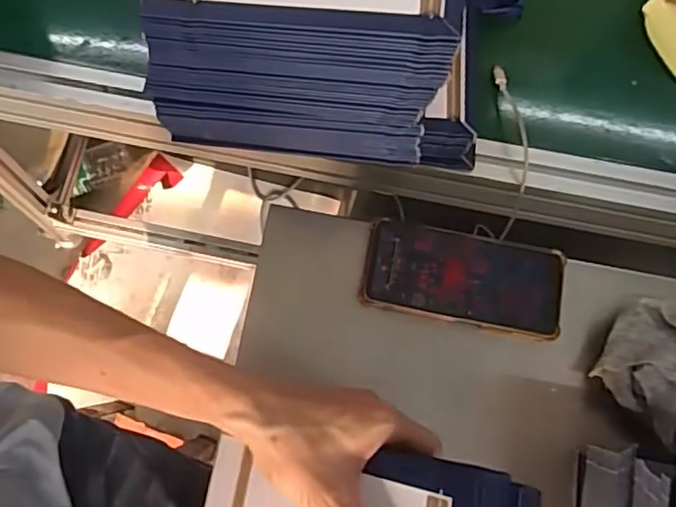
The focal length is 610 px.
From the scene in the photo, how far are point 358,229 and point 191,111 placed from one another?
17.7 cm

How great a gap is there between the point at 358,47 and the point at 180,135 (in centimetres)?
18.1

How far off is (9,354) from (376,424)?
0.785 feet

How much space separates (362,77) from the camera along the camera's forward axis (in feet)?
1.408

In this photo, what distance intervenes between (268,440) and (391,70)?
10.05 inches

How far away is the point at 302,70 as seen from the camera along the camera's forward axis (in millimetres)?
428

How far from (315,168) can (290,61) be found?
22.3 cm

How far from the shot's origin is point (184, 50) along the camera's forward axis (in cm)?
41.5

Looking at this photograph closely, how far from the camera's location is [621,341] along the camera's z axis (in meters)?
0.516

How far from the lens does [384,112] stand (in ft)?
1.506

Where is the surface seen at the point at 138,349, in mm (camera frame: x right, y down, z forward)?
(-123, 58, 362)

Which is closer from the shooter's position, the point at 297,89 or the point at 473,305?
the point at 297,89

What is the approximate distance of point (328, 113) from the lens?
1.524 ft

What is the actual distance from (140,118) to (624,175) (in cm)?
47.5

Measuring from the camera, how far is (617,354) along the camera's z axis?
0.511 metres

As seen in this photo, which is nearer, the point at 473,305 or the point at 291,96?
the point at 291,96

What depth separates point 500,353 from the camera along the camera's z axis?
1.775 feet

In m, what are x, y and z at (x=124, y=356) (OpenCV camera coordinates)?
(-0.131, 0.063, 0.361)

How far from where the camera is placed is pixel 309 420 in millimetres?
360

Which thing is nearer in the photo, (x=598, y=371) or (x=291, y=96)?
(x=291, y=96)

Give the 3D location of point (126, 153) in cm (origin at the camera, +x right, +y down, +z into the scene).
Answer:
(-46.5, -22.0, 129.2)
